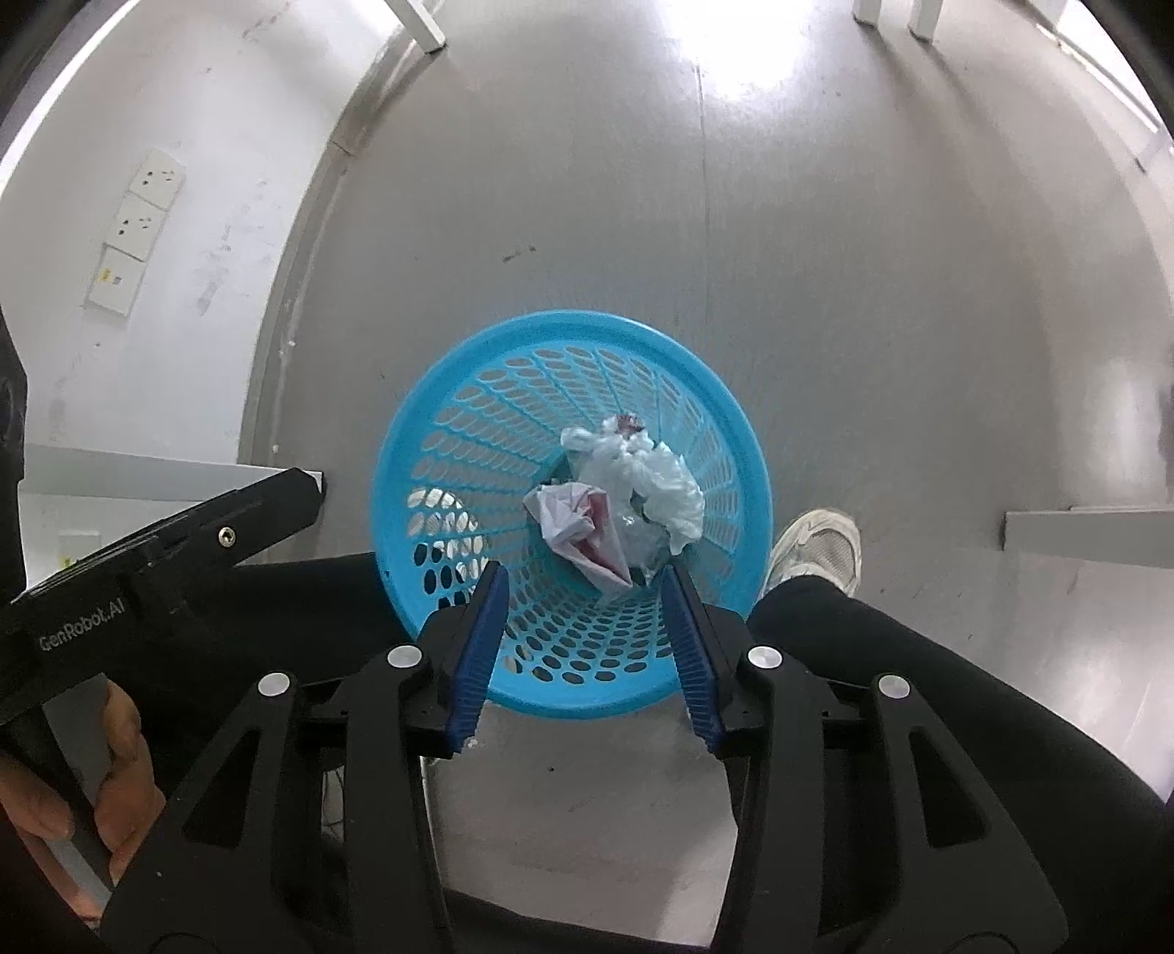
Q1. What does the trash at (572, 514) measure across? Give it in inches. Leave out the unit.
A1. 2.3

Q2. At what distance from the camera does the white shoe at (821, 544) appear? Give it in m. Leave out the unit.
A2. 0.386

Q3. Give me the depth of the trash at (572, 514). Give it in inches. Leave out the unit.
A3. 15.6

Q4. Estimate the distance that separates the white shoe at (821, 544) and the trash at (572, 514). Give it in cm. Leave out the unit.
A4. 24.1

